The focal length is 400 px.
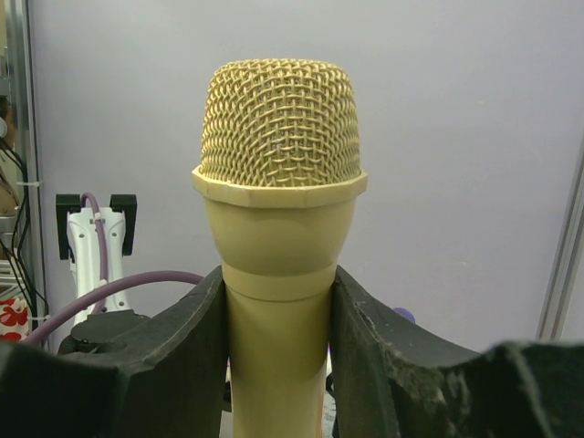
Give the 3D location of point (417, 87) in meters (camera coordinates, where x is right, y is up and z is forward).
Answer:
(0.223, 0.234, 0.708)

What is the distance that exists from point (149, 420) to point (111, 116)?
2.461 ft

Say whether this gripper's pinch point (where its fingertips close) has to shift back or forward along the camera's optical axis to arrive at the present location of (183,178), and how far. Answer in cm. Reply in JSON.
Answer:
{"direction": "forward", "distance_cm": 58.3}

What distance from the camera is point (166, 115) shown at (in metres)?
0.711

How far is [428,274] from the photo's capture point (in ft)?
2.551

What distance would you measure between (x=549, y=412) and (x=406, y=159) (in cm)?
73.8

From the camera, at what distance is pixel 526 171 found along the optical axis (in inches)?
29.28

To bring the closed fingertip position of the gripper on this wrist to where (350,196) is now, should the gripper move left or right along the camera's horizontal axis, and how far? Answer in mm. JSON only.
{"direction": "right", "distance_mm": 20}

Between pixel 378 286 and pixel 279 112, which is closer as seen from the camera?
pixel 279 112

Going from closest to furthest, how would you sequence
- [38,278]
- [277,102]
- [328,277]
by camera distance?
[277,102]
[328,277]
[38,278]

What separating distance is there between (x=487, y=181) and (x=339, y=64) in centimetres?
34.9

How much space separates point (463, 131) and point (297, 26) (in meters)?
0.351

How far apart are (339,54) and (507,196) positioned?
0.410m

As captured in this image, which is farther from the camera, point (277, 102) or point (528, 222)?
point (528, 222)

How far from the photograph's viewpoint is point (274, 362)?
0.118m

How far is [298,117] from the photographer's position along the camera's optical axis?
9.3 cm

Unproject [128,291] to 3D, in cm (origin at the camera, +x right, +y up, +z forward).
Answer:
(-32.7, -14.5, 77.5)

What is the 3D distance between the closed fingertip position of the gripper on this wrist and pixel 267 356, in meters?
0.038

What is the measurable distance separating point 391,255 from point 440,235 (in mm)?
99

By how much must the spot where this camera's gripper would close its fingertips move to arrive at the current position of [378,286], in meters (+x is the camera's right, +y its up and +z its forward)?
(0.174, -0.114, 0.630)

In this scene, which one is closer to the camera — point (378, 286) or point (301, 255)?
point (301, 255)

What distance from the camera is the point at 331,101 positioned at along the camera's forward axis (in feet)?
0.317

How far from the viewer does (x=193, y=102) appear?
0.708 m

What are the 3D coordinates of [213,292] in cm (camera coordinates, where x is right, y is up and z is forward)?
(-2.2, -2.1, 11.0)

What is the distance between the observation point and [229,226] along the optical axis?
10.1 centimetres

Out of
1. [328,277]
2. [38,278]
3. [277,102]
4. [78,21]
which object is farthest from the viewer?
[38,278]

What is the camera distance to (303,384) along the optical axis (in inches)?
4.86
